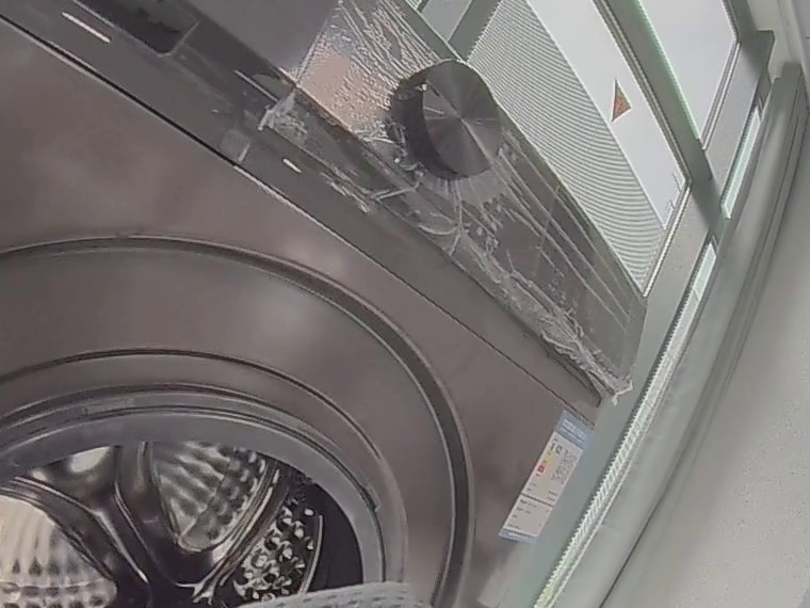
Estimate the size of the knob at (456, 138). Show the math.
Real size: about 5.9 cm
Edge pixels: (425, 67), (473, 178)
Size in pixels = sqrt((473 - 425)^2 + (178 - 67)^2) = 121 px
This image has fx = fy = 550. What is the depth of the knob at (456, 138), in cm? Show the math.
Depth = focal length * real size / size in pixels = 550 * 5.9 / 121 = 26.8 cm
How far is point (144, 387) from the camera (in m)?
0.23
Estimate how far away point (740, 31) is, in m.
1.93
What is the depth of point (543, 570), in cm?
202.8
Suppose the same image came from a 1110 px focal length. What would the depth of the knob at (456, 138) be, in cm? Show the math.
Depth = focal length * real size / size in pixels = 1110 * 5.9 / 121 = 54.1 cm
